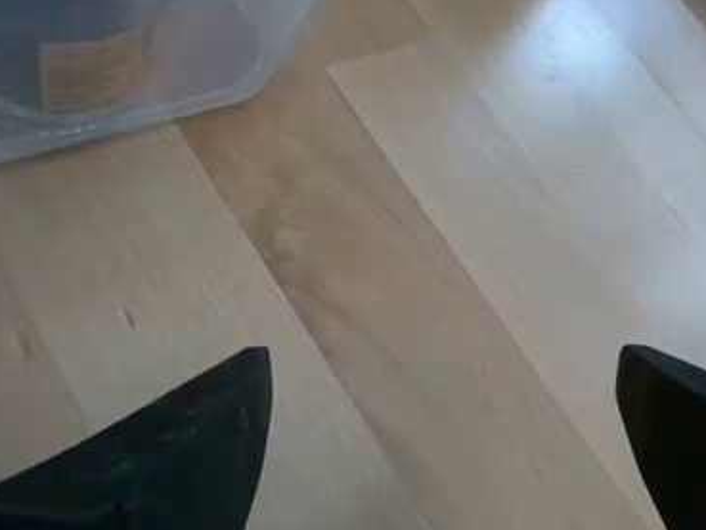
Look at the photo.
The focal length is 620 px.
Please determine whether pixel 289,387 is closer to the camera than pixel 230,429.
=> No
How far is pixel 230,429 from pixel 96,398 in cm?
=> 4.3cm
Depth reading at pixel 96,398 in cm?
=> 11.6cm
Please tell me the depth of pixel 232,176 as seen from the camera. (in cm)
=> 14.9cm
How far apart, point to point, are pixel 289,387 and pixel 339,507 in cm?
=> 2.6cm
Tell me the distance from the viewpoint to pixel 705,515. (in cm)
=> 8.1cm
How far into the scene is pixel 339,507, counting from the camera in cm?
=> 12.2cm
